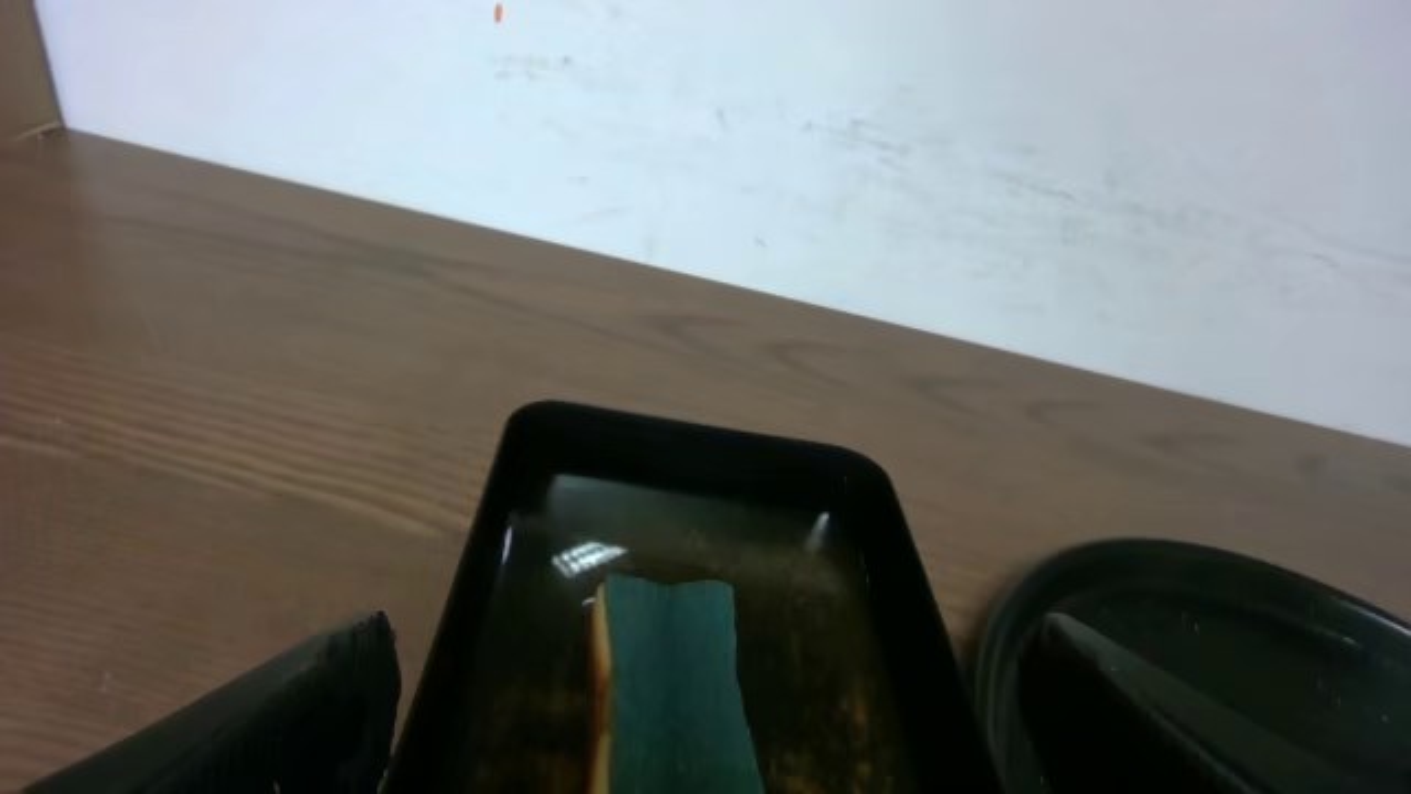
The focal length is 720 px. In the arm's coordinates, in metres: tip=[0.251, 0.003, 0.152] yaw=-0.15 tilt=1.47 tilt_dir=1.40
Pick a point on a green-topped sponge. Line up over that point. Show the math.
Green-topped sponge: at (673, 746)
Spot straight below the gripper: below the picture
Error right in the picture ≈ 0.020 m
Error up in the picture ≈ 0.070 m
Picture right, in the arm's axes = (cos(yaw), sin(yaw)) = (cos(-0.15), sin(-0.15)) = (0.989, -0.149)
Picture up, in the arm's axes = (-sin(yaw), cos(yaw)) = (0.149, 0.989)
Move = error right × picture right + error up × picture up = 0.020 × (0.989, -0.149) + 0.070 × (0.149, 0.989) = (0.030, 0.066) m
New position = tip + move = (0.251, 0.003) + (0.030, 0.066) = (0.281, 0.069) m
Distance to move = √(0.030² + 0.066²) = 0.072 m
Lined up already (within 0.02 m)? 0.072 ≥ 0.02, so no
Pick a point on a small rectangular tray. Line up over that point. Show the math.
Small rectangular tray: at (658, 499)
Spot straight below the gripper: below the picture
Error right in the picture ≈ 0.010 m
Error up in the picture ≈ 0.215 m
Picture right, in the arm's axes = (cos(yaw), sin(yaw)) = (cos(-0.15), sin(-0.15)) = (0.989, -0.149)
Picture up, in the arm's axes = (-sin(yaw), cos(yaw)) = (0.149, 0.989)
Move = error right × picture right + error up × picture up = 0.010 × (0.989, -0.149) + 0.215 × (0.149, 0.989) = (0.042, 0.211) m
New position = tip + move = (0.251, 0.003) + (0.042, 0.211) = (0.293, 0.214) m
Distance to move = √(0.042² + 0.211²) = 0.215 m
Lined up already (within 0.02 m)? 0.215 ≥ 0.02, so no
